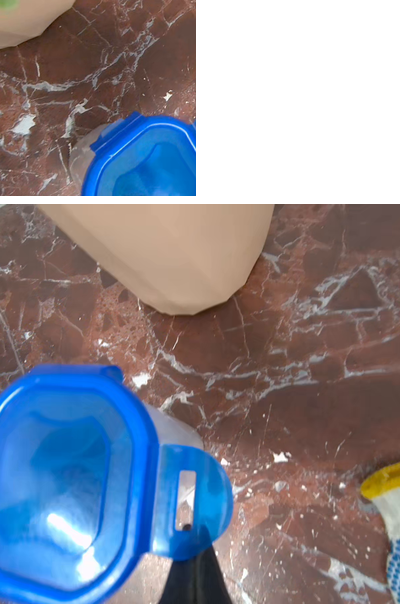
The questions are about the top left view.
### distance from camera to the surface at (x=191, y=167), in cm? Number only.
15.7

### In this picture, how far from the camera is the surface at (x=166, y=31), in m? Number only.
0.319

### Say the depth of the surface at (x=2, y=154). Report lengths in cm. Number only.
27.9

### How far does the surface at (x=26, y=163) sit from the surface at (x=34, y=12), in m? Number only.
0.161

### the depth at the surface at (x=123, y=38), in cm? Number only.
30.7

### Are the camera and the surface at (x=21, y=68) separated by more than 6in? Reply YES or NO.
YES

